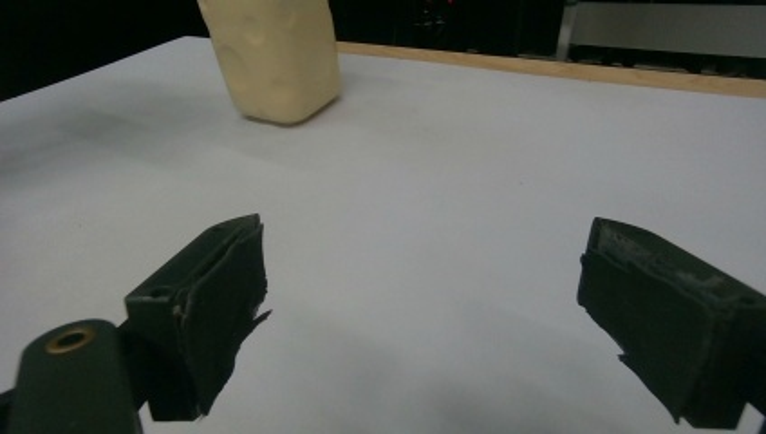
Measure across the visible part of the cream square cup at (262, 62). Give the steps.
True size ≈ 10.0 cm
Edge pixels: (219, 62), (338, 62)
Apparent size = 338 − 219 = 119 px
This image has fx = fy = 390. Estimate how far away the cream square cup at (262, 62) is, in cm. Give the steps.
Distance from the camera = focal length × true size ÷ apparent size = 390 × 10.0 ÷ 119 = 32.8 cm
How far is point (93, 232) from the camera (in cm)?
25.6
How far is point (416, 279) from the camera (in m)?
0.201
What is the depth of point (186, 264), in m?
0.070
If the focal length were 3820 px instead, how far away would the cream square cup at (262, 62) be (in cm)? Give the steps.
Distance from the camera = focal length × true size ÷ apparent size = 3820 × 10.0 ÷ 119 = 321.0 cm
